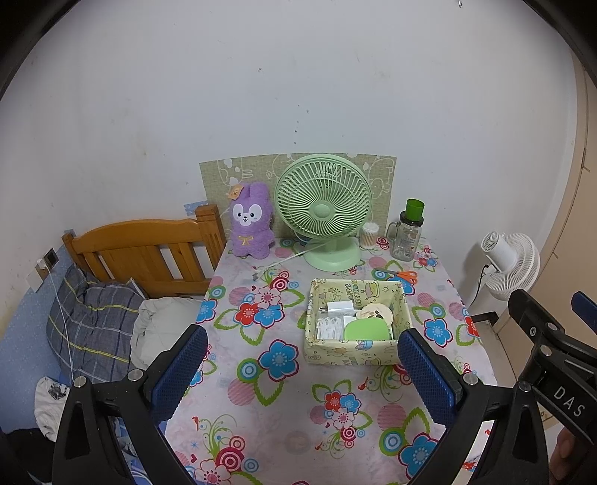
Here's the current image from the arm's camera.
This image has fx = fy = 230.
Need depth of pixel (x=358, y=329) from the camera. Tell me briefly.
About 17.3 inches.

Find out if pixel (x=108, y=196) is farther than 19 inches from the camera
True or false?
true

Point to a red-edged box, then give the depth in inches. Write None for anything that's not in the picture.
None

